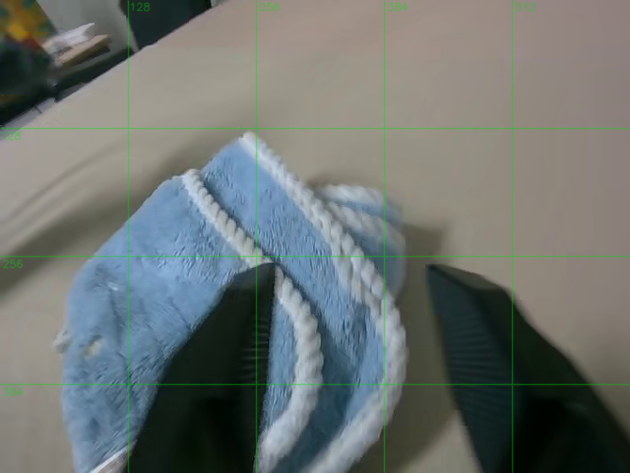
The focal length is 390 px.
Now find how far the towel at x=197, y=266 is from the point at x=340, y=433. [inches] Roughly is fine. 4 inches
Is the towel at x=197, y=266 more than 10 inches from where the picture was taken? Nope
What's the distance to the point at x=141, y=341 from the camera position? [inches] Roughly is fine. 6 inches
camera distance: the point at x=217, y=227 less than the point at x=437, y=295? Nope
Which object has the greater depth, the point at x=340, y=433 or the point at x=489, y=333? The point at x=340, y=433
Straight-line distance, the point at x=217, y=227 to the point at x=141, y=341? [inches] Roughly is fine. 2 inches
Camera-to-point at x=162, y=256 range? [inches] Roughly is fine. 7 inches
